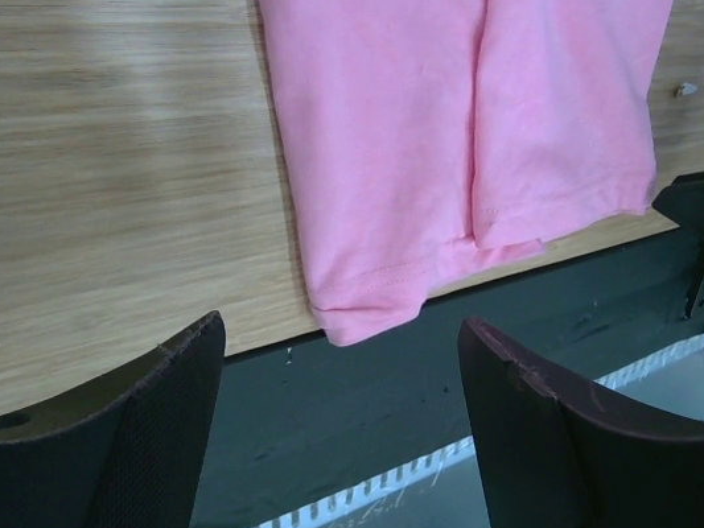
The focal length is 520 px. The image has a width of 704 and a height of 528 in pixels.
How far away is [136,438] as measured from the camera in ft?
0.285

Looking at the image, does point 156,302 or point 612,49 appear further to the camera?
point 612,49

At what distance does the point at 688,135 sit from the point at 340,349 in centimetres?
25.6

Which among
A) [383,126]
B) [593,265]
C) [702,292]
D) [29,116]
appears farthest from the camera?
[702,292]

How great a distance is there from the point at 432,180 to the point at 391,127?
29mm

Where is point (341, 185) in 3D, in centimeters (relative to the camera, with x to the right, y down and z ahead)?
(-0.4, -3.1, 20.6)

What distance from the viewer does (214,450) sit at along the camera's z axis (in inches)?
9.19

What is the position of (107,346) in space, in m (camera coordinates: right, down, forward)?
(-0.091, 0.031, 0.193)

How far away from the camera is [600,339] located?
1.175ft

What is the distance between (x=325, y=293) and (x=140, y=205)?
0.262 ft

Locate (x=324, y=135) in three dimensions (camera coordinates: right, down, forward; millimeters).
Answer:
(-10, -48, 195)

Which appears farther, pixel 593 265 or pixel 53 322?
pixel 593 265

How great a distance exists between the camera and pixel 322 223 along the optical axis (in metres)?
0.207

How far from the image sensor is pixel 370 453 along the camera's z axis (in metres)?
0.287

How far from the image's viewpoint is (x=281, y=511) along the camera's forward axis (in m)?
0.270

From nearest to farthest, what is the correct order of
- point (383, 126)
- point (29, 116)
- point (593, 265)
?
1. point (29, 116)
2. point (383, 126)
3. point (593, 265)

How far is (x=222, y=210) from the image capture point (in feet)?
0.632

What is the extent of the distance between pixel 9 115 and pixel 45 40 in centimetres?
2.4

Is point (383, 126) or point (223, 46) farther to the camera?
point (383, 126)

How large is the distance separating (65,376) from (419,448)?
198mm

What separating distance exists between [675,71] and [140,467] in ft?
1.073

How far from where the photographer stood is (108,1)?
0.493 feet

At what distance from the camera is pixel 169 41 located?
162mm
